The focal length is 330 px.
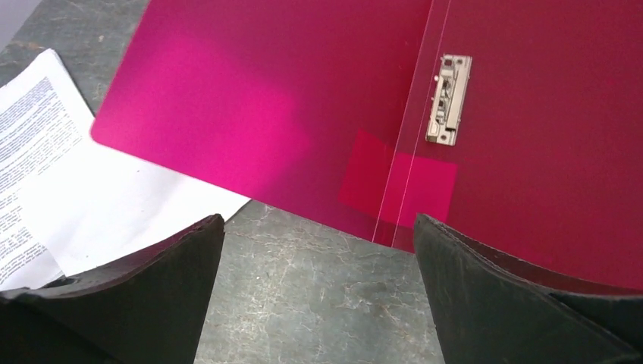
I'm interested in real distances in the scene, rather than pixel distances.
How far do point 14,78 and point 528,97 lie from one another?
2.132ft

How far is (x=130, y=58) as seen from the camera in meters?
0.20

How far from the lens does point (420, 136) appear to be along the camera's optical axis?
327 millimetres

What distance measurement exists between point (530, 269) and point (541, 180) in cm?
25.8

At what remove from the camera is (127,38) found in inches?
17.20

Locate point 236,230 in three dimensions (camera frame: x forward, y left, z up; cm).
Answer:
(33.5, 8.5, -4.8)

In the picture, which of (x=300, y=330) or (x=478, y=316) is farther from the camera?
(x=300, y=330)

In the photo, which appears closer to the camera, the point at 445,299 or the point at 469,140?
the point at 445,299

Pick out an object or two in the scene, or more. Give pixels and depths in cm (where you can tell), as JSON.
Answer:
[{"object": "folder", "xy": [205, 106]}, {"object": "metal clip", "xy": [450, 98], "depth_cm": 32.7}]

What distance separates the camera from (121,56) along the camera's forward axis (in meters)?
0.43

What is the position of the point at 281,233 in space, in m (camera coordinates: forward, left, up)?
(0.326, 0.038, -0.049)

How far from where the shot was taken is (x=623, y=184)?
283 mm

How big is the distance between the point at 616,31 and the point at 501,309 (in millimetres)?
391

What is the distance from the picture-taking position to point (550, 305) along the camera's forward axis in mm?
61

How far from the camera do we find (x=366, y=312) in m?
0.29

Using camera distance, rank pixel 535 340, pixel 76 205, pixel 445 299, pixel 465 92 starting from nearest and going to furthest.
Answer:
pixel 535 340
pixel 445 299
pixel 465 92
pixel 76 205

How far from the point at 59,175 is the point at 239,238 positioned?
24.8 cm

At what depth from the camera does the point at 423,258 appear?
13.6cm
